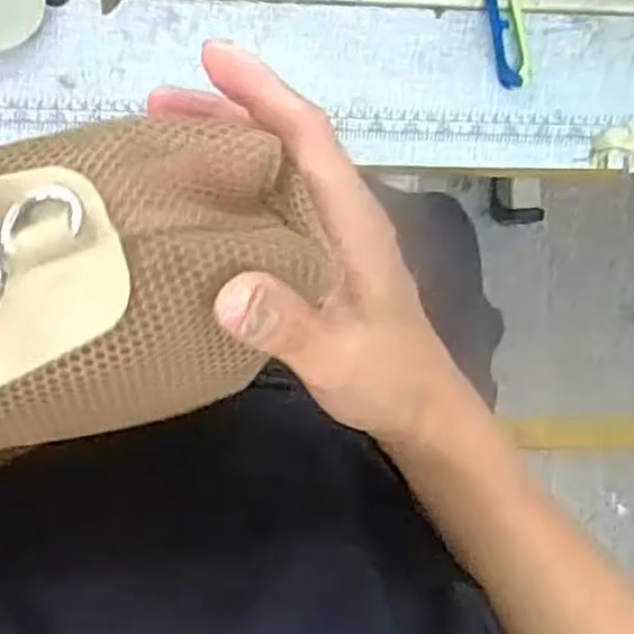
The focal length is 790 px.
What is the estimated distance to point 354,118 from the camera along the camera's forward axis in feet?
1.86

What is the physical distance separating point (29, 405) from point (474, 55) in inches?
17.43

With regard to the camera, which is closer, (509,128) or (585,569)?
(585,569)

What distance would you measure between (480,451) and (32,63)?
15.69 inches

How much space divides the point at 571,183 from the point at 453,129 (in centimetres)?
82.5

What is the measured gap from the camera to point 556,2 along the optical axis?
579 mm

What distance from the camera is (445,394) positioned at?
0.31 m

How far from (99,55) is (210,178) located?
324 millimetres

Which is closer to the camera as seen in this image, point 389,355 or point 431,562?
point 389,355

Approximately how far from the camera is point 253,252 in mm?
246

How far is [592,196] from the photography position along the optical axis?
1350 millimetres

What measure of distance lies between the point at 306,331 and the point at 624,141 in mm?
435

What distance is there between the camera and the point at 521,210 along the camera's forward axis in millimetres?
1279

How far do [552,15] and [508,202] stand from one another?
716 mm

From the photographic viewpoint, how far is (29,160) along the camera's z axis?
24.1 centimetres

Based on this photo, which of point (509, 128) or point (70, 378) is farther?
point (509, 128)

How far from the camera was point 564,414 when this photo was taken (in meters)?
1.42

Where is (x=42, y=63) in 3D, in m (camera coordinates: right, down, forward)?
(-0.188, -0.173, 0.523)

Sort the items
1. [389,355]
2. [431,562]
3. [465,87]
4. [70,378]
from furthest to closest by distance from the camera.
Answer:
[465,87], [431,562], [389,355], [70,378]

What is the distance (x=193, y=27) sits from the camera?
538mm

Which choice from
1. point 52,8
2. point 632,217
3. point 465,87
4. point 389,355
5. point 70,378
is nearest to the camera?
point 70,378

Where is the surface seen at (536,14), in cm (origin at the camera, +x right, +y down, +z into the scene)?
(16.2, -22.4, 58.0)

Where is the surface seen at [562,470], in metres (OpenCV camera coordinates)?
(0.429, 0.267, 1.426)
